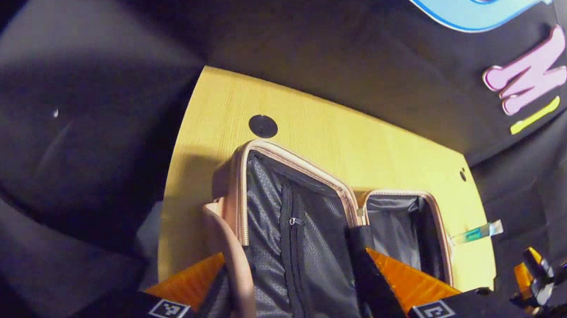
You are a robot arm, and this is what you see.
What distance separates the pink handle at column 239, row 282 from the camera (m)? 0.107 m.
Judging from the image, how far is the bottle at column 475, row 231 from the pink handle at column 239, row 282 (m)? 0.668 m.
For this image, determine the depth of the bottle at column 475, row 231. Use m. 0.445 m.
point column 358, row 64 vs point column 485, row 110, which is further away Point column 485, row 110.
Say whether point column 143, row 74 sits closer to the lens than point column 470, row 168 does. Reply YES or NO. YES.
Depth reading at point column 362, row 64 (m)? 0.354 m.
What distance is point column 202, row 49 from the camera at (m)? 0.345 m.
